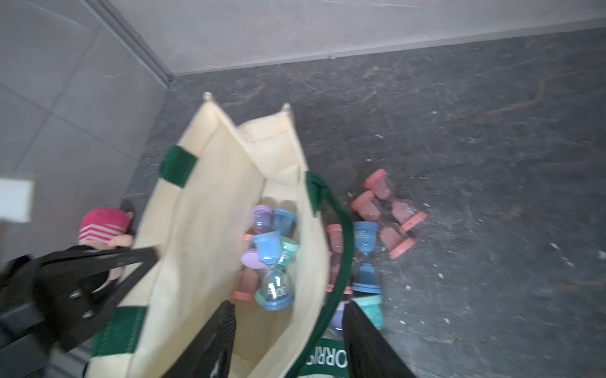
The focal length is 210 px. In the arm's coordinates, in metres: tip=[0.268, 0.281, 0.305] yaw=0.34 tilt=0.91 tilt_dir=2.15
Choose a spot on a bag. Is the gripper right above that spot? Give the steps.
Bag: at (230, 168)
Spot straight below the gripper: (343, 294)
Offset right in the image ≈ -0.134 m
Offset up in the image ≈ 0.155 m
Image right, in the arm's axes = (cos(yaw), sin(yaw)) = (cos(0.34), sin(0.34)) = (0.943, 0.333)
Image up, in the arm's axes = (-sin(yaw), cos(yaw)) = (-0.333, 0.943)
Move = offset right × image right + offset up × image up = -0.134 × (0.943, 0.333) + 0.155 × (-0.333, 0.943) = (-0.178, 0.102) m
New position = tip + move = (0.268, 0.281) + (-0.178, 0.102) = (0.090, 0.383) m
Length of the move = √((-0.178)² + 0.102²) = 0.205 m
Lined up (within 0.02 m)? 0.205 ≥ 0.02, so no
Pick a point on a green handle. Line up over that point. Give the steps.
Green handle: at (318, 191)
Spot straight below the gripper: (343, 294)
Offset right in the image ≈ 0.000 m
Offset up in the image ≈ 0.086 m
Image right, in the arm's axes = (cos(yaw), sin(yaw)) = (cos(0.34), sin(0.34)) = (0.943, 0.333)
Image up, in the arm's axes = (-sin(yaw), cos(yaw)) = (-0.333, 0.943)
Move = offset right × image right + offset up × image up = 0.000 × (0.943, 0.333) + 0.086 × (-0.333, 0.943) = (-0.029, 0.081) m
New position = tip + move = (0.268, 0.281) + (-0.029, 0.081) = (0.239, 0.362) m
Length of the move = √((-0.029)² + 0.081²) = 0.086 m
Already lined up (within 0.02 m)? 0.086 ≥ 0.02, so no
